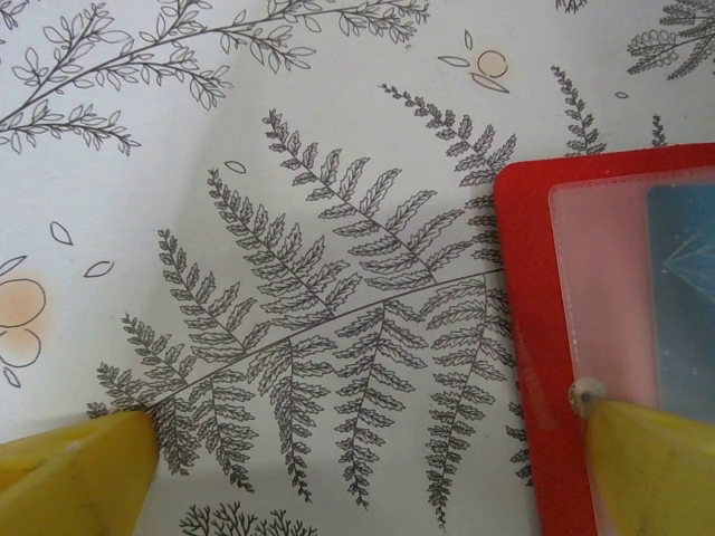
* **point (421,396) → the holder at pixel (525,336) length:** 2.7 centimeters
